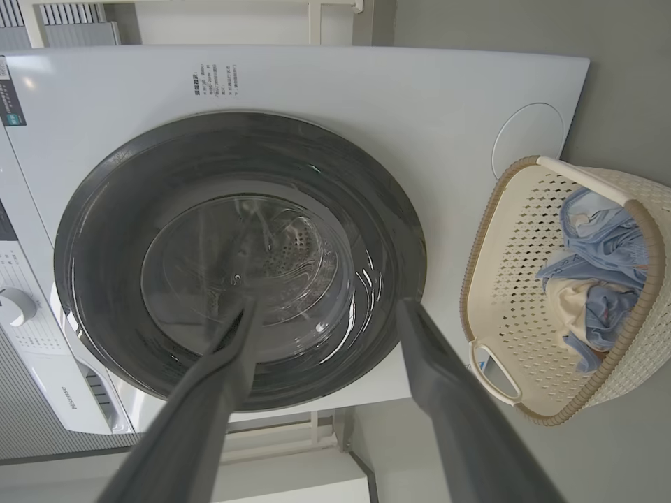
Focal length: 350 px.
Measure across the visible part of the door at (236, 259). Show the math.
Physical size ≈ 44.7 cm
Edges: (60, 226), (422, 294)
Apparent size = √((422 − 60)² + (294 − 226)²) = 368 px
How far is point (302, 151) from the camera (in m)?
0.365
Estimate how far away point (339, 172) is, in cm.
38.4
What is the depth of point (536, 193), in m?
0.436
